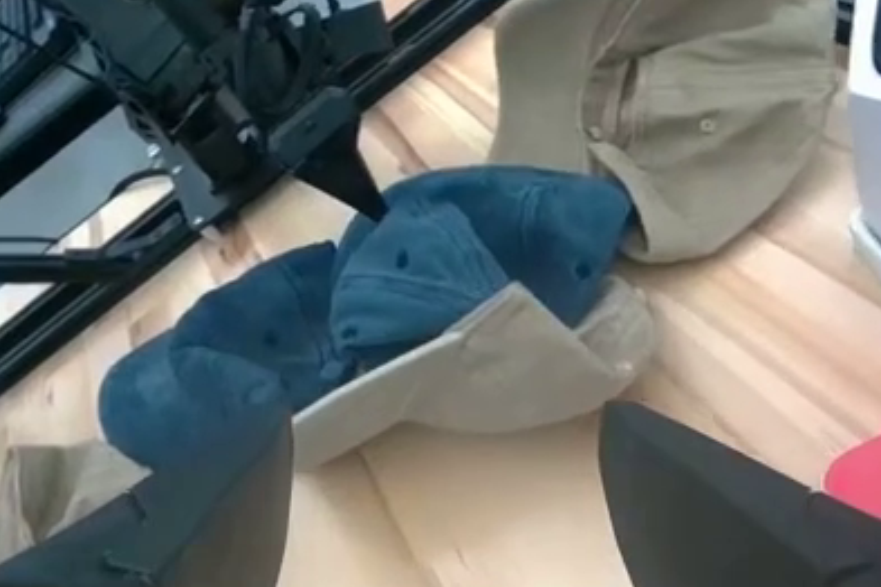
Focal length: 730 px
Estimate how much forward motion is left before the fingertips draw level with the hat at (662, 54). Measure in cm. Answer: 34.5 cm
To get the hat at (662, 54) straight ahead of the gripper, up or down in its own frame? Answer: up
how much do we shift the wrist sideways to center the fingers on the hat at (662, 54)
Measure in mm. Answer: 150 mm right
